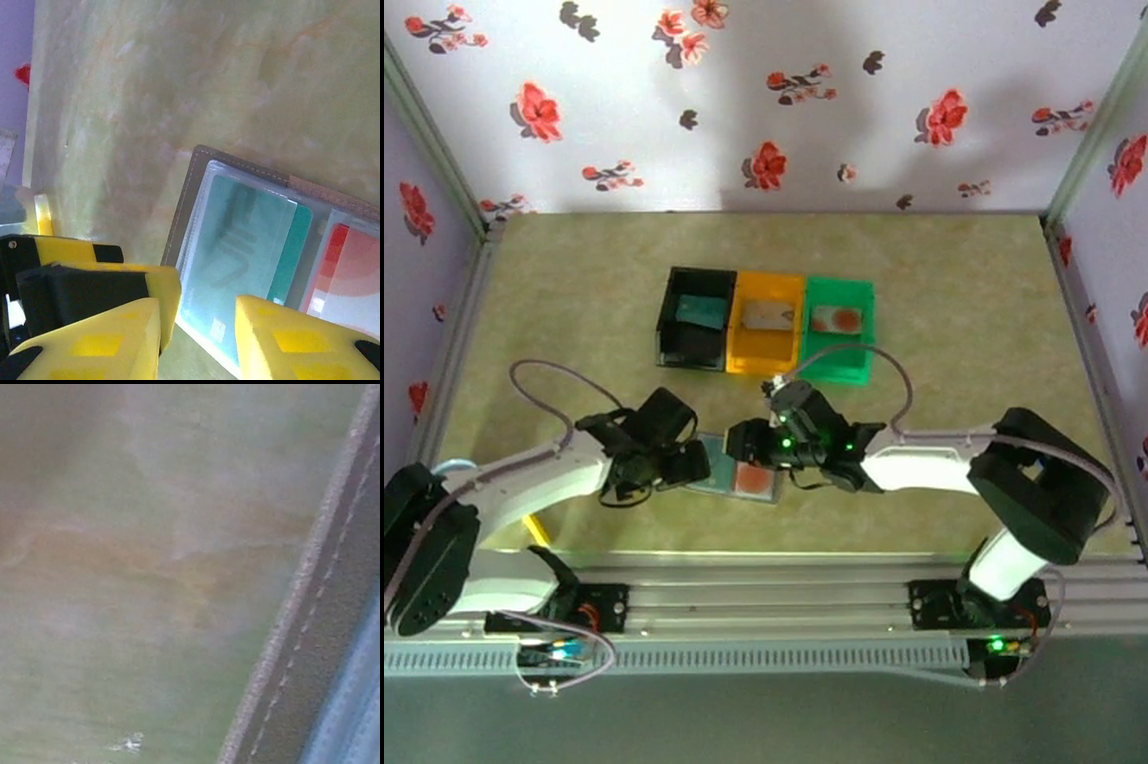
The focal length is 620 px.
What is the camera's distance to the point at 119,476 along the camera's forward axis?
0.097 meters

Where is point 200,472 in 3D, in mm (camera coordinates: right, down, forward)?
(2, -17, 101)

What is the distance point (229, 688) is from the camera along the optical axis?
0.111 metres

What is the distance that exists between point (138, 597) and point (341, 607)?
0.033 meters

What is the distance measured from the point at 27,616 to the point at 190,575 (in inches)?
1.10

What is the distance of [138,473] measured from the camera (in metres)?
0.098

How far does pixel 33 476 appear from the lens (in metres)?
0.093

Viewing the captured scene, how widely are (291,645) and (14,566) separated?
47mm

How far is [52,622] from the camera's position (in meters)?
0.099

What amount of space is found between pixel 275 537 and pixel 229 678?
0.085 ft

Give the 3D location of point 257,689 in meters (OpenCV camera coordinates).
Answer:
(0.011, 0.020, 0.110)

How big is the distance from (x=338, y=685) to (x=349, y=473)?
0.035m

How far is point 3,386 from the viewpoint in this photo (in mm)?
88

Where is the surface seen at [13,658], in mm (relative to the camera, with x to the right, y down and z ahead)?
(-29, 14, 99)

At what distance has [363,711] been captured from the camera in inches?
4.32

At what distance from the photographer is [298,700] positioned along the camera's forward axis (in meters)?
0.107

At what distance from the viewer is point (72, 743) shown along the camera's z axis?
0.347 feet
